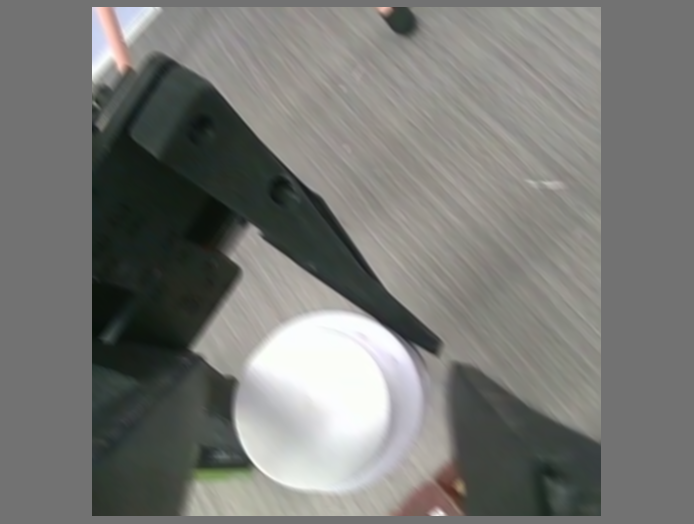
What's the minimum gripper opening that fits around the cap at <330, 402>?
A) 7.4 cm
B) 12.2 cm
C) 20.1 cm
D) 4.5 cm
D

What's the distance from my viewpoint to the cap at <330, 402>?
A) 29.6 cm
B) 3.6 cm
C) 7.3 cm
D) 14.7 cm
D

